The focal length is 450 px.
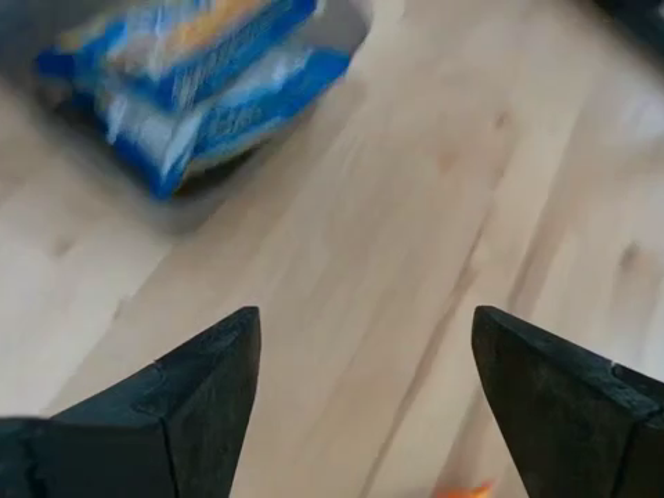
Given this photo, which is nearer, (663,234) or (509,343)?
(509,343)

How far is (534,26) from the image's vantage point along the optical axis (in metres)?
0.464

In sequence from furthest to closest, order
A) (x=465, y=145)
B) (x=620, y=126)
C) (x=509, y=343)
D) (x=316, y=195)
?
(x=620, y=126) > (x=465, y=145) > (x=316, y=195) > (x=509, y=343)

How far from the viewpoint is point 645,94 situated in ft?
1.615

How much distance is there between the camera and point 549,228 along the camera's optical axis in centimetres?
39.3

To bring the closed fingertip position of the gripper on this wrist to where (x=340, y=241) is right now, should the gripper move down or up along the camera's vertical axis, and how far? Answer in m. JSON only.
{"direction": "up", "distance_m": 0.026}

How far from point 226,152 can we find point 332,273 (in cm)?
11.0

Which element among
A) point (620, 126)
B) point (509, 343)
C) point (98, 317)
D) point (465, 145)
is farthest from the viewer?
point (620, 126)

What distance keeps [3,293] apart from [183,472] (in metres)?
0.251

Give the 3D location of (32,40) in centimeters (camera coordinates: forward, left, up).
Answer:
(25.1, 17.0, 11.8)

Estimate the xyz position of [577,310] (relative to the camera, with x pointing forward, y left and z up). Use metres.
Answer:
(0.377, -0.207, -0.052)

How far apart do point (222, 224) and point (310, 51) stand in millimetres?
124

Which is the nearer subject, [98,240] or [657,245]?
[98,240]

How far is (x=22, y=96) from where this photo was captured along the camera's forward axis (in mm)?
277

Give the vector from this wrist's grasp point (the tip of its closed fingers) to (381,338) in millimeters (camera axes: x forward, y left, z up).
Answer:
(205, -25, -42)

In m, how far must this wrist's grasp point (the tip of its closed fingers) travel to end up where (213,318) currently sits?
0.195

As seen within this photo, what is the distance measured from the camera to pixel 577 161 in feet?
1.404

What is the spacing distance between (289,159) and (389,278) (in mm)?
114

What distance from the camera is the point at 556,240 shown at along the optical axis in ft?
1.286

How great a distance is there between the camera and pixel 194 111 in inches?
9.60

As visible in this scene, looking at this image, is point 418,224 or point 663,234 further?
point 663,234

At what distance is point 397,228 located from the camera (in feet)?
1.128

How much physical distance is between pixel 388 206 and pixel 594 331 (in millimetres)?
208

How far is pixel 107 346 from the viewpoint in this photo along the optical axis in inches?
10.23

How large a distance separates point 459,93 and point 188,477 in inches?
15.97

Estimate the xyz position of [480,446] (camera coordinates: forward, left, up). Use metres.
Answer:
(0.314, -0.105, -0.139)

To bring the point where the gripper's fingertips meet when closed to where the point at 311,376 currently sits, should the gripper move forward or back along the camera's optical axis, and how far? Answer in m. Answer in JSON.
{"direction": "forward", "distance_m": 0.182}
